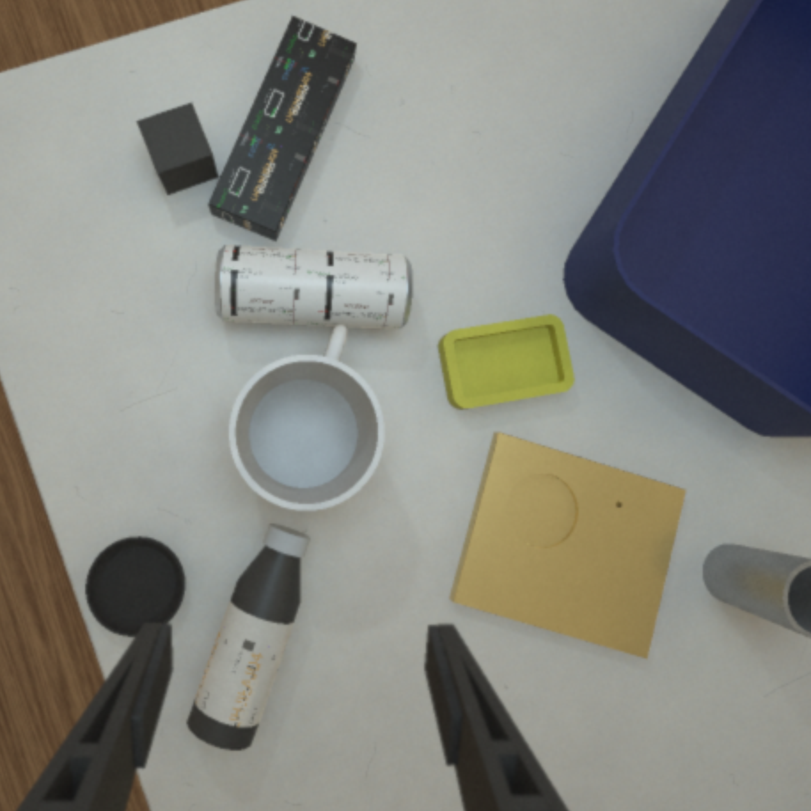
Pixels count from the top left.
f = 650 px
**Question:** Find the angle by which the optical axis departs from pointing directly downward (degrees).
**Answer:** About 11°.

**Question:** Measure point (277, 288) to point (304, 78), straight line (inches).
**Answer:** About 7 inches.

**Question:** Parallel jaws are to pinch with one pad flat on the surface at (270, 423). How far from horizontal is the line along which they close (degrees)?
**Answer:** About 90°.

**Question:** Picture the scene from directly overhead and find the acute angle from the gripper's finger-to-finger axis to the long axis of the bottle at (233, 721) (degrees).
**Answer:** About 72°.

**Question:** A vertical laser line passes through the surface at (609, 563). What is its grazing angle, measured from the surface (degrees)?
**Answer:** About 90°.

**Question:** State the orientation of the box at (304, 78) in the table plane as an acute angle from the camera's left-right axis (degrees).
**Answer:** About 69°.

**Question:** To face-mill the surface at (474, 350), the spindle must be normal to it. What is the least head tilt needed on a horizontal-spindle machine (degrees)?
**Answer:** About 90°.

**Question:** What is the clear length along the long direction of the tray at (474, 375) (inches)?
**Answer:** About 3 inches.

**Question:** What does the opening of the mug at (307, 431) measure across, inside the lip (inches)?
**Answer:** About 3 inches.

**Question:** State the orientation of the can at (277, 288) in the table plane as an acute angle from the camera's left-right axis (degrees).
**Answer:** About 2°.

